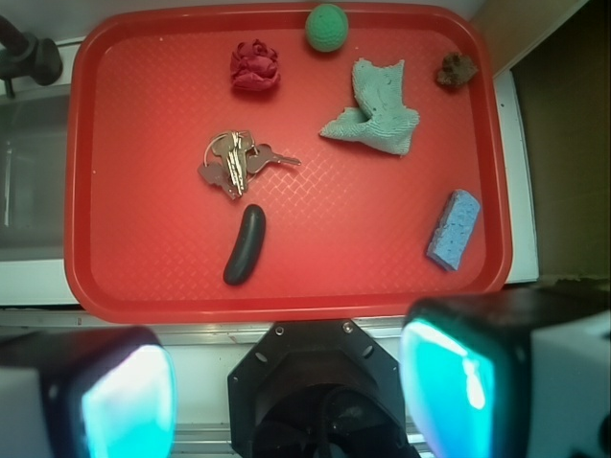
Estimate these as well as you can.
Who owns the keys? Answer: Can't tell from the photo.
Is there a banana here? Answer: No, there's no banana.
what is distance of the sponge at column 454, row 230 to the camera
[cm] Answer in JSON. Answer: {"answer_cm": 28.3}
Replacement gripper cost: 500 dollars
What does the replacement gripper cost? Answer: The replacement gripper costs 500 dollars.
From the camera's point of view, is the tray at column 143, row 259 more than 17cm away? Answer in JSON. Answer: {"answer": true}
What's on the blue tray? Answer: The tray is red, not blue.
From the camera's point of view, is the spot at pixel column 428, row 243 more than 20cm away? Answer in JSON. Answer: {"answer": true}
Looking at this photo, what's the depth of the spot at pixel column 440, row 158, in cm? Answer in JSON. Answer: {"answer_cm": 30.9}
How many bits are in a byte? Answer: Eight bits.
